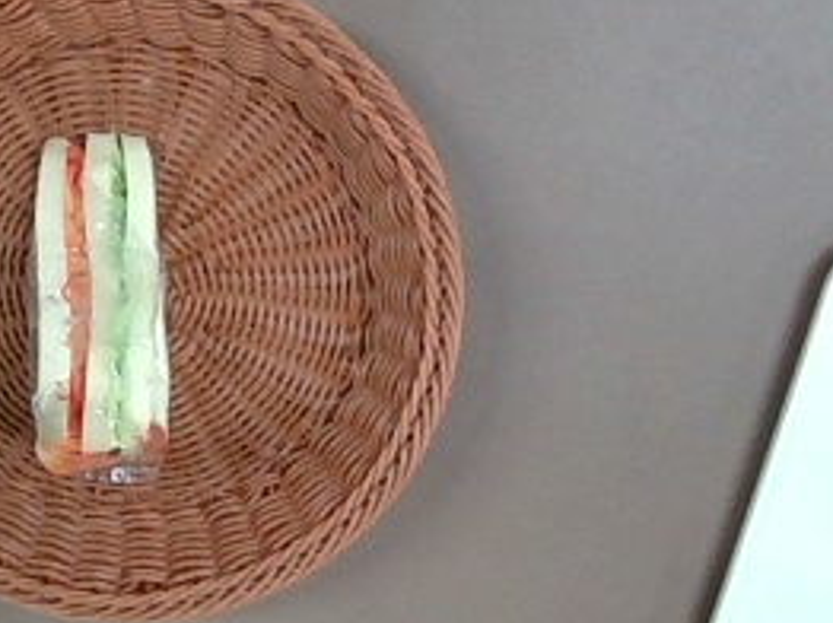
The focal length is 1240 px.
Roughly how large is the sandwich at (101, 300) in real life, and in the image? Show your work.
Actual size ~ 14.9 cm
Endpoints: (101, 135), (101, 481)
Size in pixels = 481 - 135 = 346 px
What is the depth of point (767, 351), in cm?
57.2
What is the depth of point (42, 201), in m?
0.517
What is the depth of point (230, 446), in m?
0.578
